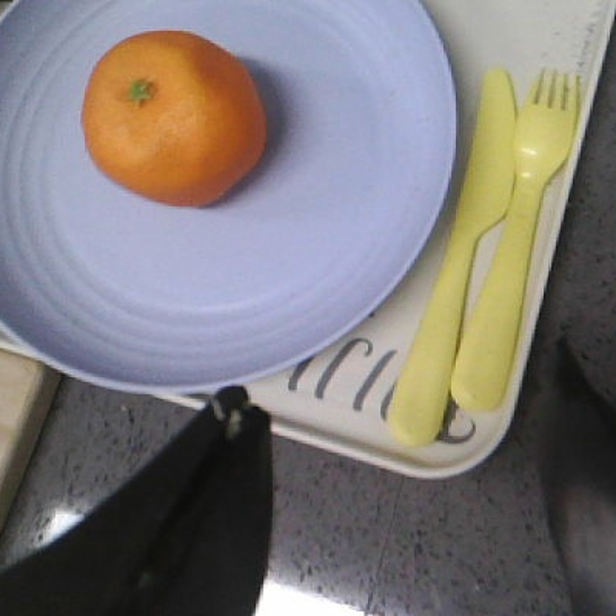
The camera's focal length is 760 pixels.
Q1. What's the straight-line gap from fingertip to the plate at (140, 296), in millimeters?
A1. Something like 243mm.

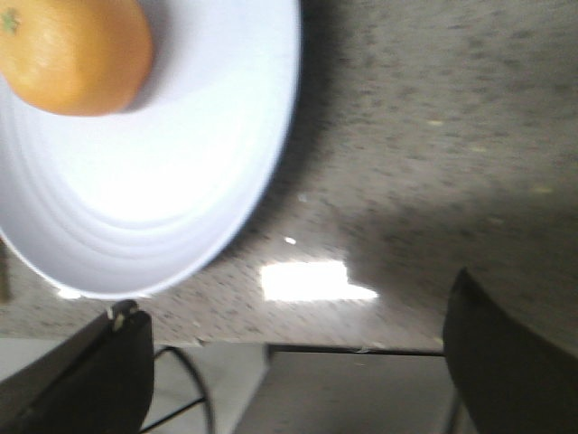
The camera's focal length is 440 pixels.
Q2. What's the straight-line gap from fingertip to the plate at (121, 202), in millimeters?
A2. Something like 164mm.

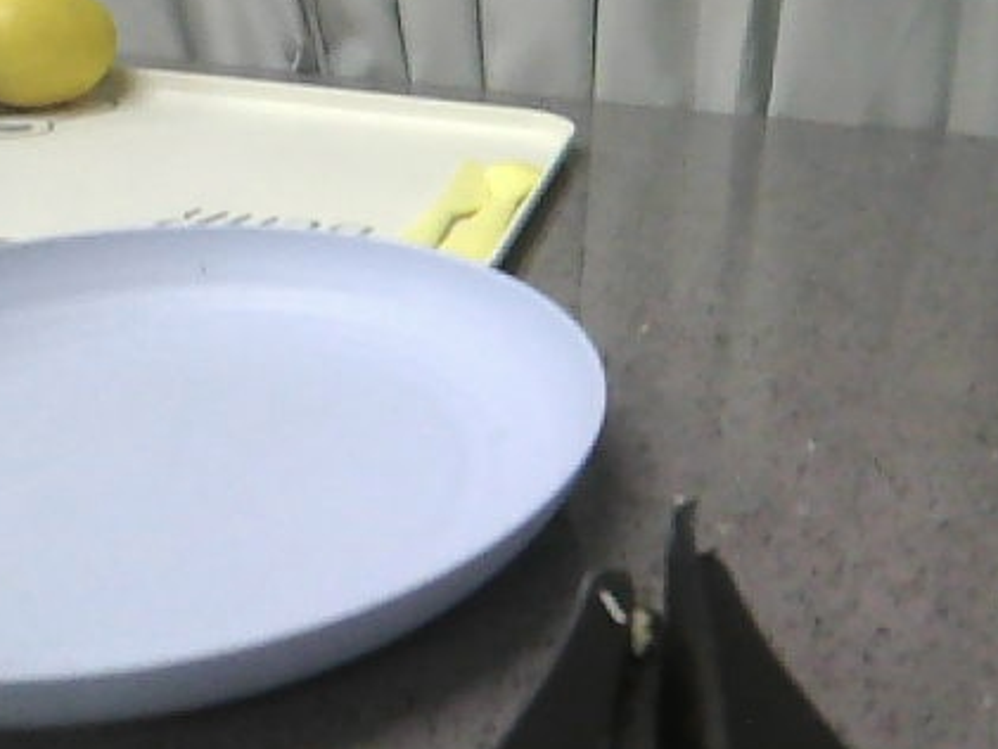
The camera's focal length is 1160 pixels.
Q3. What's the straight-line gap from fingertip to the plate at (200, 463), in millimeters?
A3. Something like 231mm.

